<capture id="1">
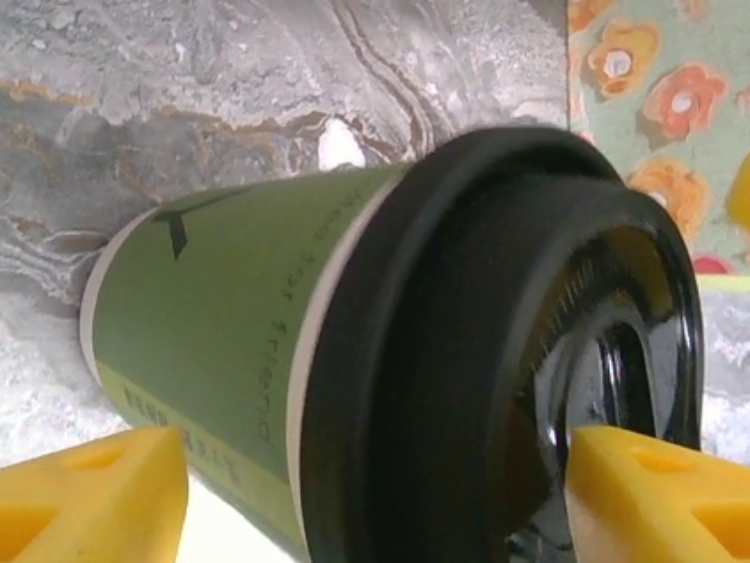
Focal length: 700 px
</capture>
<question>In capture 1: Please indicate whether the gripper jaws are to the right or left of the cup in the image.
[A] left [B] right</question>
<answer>[B]</answer>
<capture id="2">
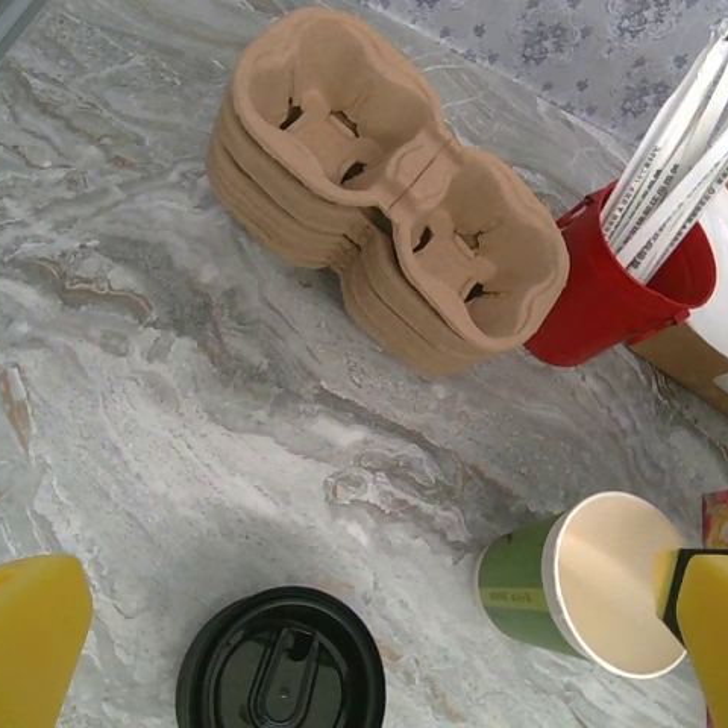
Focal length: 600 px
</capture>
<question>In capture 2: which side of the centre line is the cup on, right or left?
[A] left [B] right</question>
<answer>[B]</answer>
